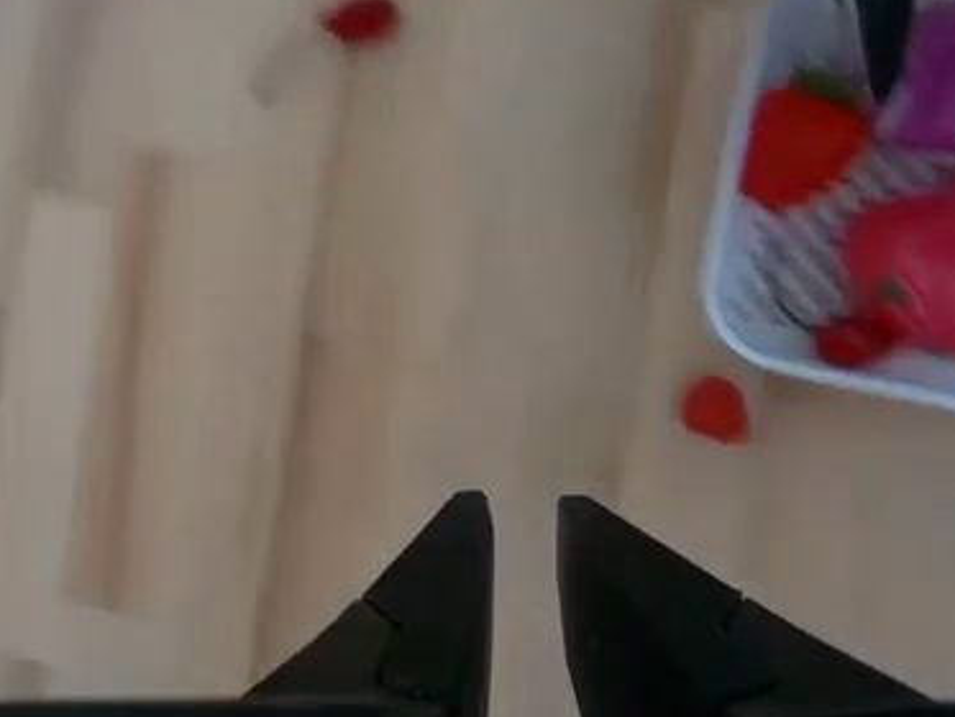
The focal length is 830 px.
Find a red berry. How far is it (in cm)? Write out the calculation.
Position in the image: (364, 16)
Endpoints: (318, 17), (400, 17)
Apparent size = 400 − 318 = 82 px
Actual size ≈ 3.4 cm
Distance = focal length × actual size / apparent size = 830 × 3.4 / 82 = 34.4 cm
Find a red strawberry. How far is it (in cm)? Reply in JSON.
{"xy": [943, 267], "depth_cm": 26.4}
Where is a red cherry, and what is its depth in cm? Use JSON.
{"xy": [858, 339], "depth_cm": 29.2}
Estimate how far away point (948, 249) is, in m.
0.265
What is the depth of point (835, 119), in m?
0.285
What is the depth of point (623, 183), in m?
0.327
